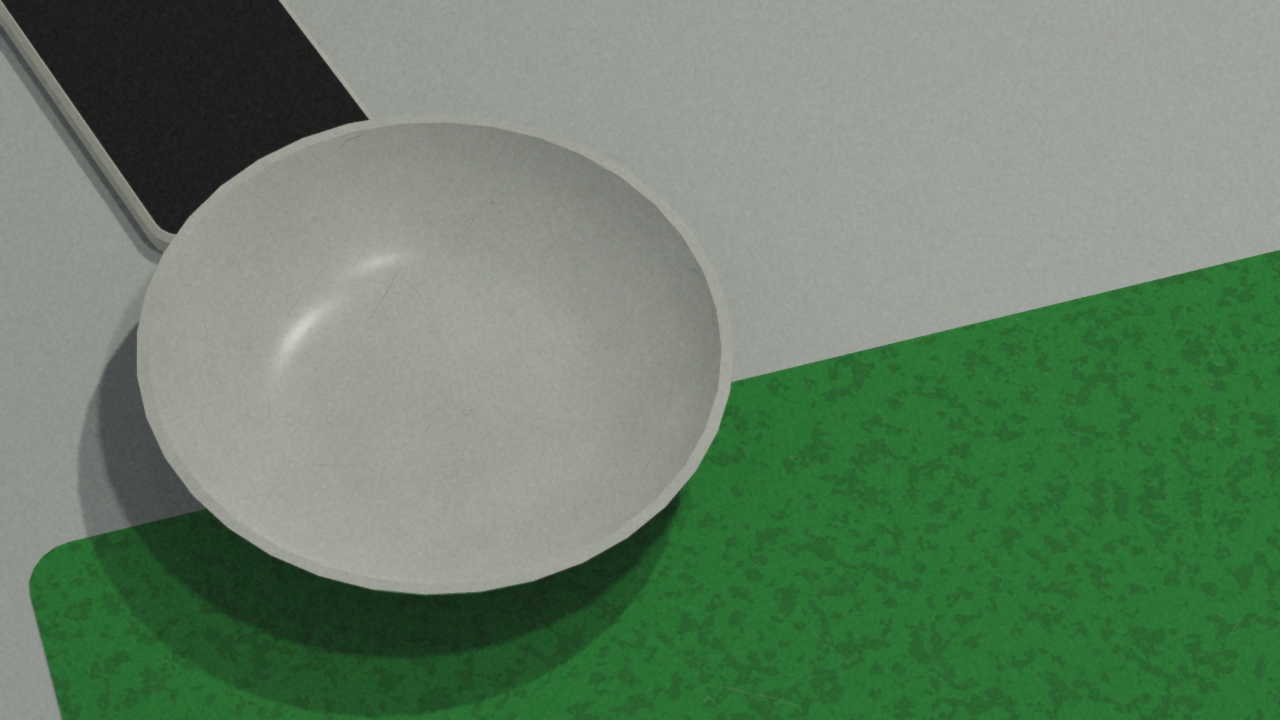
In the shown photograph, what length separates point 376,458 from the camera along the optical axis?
83.8cm

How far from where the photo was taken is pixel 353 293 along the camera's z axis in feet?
2.845

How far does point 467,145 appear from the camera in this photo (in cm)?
87.0

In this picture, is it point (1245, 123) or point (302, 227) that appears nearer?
point (302, 227)

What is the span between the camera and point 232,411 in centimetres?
83.7

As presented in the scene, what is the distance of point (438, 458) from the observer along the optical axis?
0.839m

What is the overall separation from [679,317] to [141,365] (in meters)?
0.137

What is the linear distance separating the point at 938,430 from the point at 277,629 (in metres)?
0.178

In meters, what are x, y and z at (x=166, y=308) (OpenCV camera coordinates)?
(-0.119, -0.013, 0.833)

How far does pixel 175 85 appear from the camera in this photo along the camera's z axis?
35.52 inches

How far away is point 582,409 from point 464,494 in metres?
0.040

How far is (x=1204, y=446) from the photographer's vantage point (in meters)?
0.857

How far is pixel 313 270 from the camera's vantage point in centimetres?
86.5

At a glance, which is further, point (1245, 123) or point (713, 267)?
point (1245, 123)

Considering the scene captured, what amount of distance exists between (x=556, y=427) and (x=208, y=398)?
0.088 metres

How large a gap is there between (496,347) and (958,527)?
128 millimetres

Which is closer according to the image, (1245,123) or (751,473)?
(751,473)

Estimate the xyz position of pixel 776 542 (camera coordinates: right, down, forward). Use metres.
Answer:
(0.034, 0.046, 0.834)

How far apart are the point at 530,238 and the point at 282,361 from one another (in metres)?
0.073

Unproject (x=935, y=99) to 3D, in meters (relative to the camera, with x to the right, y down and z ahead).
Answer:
(0.082, -0.072, 0.923)

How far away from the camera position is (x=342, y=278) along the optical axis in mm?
867
